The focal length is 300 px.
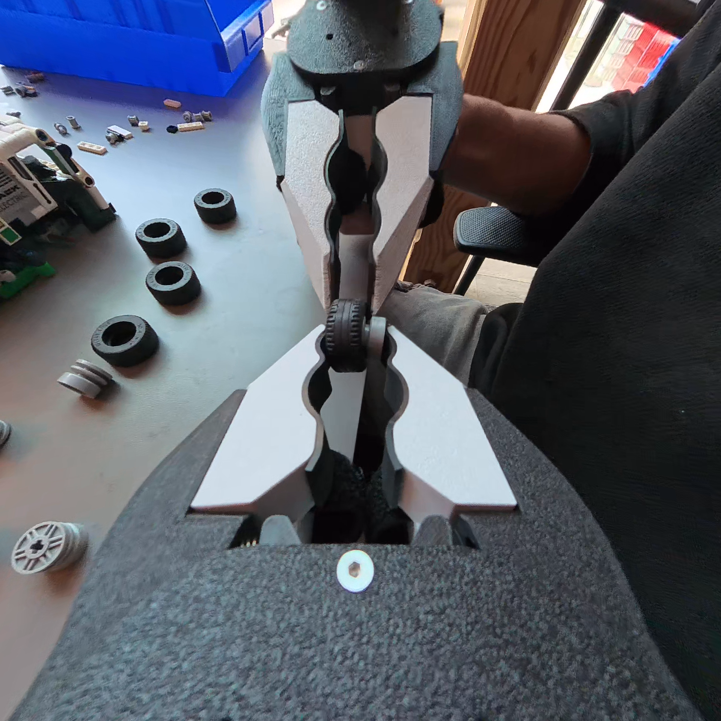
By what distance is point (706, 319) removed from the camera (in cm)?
14.6

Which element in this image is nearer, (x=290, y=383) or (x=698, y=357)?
(x=290, y=383)

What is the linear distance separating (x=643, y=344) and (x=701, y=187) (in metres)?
0.08

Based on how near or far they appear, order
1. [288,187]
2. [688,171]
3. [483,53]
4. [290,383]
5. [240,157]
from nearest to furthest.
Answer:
1. [290,383]
2. [288,187]
3. [688,171]
4. [240,157]
5. [483,53]

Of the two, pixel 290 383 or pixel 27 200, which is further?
pixel 27 200

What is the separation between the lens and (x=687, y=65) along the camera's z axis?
21.6cm

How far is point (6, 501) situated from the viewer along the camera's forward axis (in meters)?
0.14

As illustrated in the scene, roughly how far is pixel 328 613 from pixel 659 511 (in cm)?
18.7

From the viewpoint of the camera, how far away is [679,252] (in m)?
0.16

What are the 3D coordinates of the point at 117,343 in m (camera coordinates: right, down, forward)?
(-0.146, -0.010, 0.182)

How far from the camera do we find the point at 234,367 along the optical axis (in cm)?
18.3

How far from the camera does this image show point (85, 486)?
145 millimetres

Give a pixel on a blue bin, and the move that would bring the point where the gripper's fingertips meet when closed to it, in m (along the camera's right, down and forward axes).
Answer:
(128, 39), offset (-0.246, -0.327, 0.169)

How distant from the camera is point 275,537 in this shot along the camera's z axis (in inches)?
2.26

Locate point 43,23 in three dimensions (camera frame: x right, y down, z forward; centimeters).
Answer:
(-33.3, -35.3, 31.7)

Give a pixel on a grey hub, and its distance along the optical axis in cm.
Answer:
(377, 331), 11.9 cm

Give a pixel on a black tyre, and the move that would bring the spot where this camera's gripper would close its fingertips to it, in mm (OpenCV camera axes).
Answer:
(345, 335), offset (-6, 5, -39)

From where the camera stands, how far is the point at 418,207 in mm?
128

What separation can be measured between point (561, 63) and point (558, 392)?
10.674ft

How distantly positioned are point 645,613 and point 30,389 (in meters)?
0.34
